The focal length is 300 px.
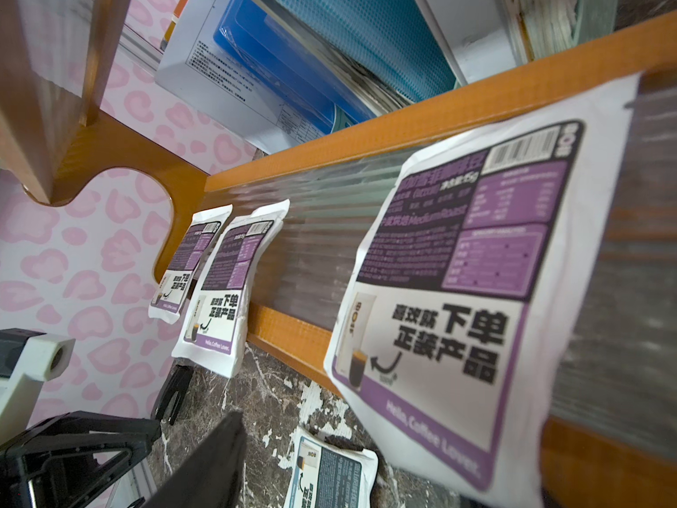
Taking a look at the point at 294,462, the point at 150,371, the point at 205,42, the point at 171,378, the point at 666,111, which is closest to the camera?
the point at 666,111

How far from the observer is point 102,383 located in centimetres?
65.6

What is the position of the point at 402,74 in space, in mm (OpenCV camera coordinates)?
(50, -129, 230)

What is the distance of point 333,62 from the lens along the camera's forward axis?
23.8 centimetres

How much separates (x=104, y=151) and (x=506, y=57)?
16.07 inches

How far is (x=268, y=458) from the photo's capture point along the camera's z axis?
0.378 m

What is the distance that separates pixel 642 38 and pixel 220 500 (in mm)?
184

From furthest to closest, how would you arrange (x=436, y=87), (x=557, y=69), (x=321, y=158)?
(x=436, y=87) > (x=321, y=158) > (x=557, y=69)

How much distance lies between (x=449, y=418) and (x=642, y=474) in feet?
0.155

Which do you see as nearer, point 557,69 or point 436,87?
point 557,69

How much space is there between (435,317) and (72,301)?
777 millimetres

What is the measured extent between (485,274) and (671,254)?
0.053 m

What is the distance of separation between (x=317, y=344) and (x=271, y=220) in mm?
100

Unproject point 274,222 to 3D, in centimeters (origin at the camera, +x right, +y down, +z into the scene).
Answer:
(-4.6, -2.1, 21.6)

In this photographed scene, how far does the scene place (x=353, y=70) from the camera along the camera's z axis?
23.5cm

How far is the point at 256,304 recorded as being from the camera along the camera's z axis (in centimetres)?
21.3

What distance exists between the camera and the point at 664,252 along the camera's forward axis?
8.2 cm

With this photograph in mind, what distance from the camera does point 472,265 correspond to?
3.40 inches

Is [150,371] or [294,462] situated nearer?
[294,462]

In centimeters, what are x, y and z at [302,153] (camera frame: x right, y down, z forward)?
(-2.8, -7.5, 24.1)

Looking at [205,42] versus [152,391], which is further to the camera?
[152,391]

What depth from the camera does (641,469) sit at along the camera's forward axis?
69 mm

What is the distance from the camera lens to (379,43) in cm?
21.3
